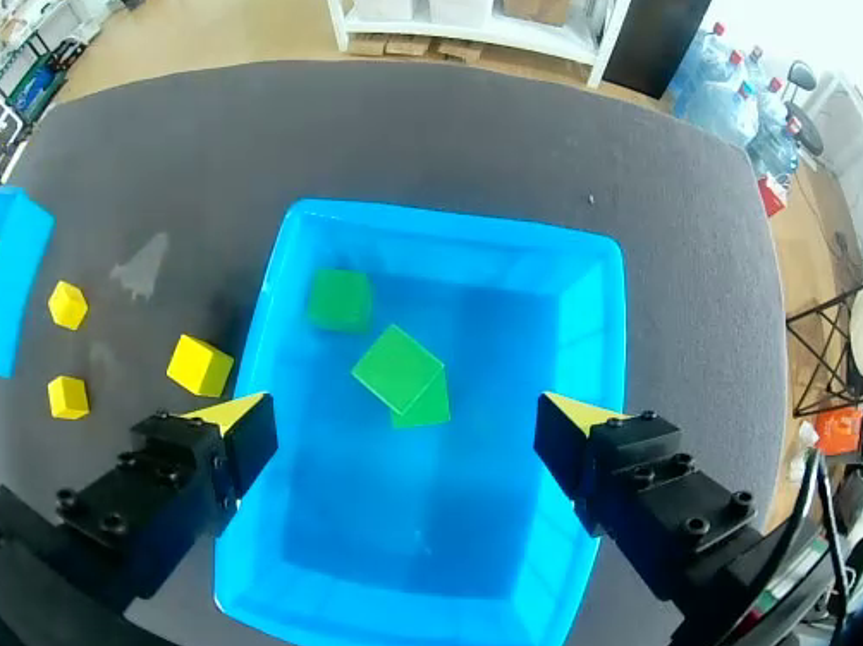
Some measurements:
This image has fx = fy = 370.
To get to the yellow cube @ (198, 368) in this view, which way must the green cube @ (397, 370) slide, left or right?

left

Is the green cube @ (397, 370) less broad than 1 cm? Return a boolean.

false

